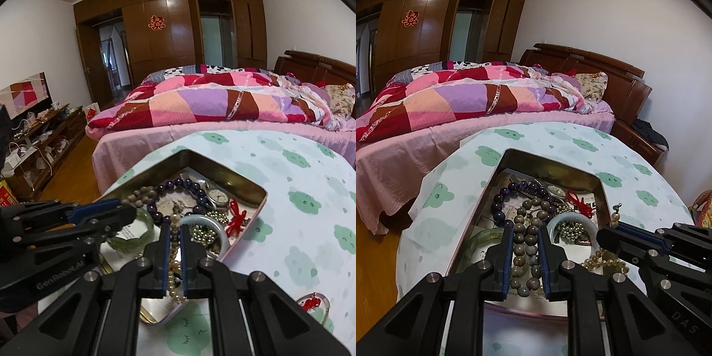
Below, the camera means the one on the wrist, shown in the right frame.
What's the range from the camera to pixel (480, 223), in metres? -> I'd say 0.174 m.
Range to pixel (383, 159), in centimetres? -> 45.8 cm, roughly.
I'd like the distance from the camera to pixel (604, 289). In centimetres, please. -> The camera is 6.0 cm from pixel (604, 289).
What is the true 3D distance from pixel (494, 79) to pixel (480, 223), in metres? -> It's about 1.008 m.
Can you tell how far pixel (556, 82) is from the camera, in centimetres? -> 124.7 cm from the camera.
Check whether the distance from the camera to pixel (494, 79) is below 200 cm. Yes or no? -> yes
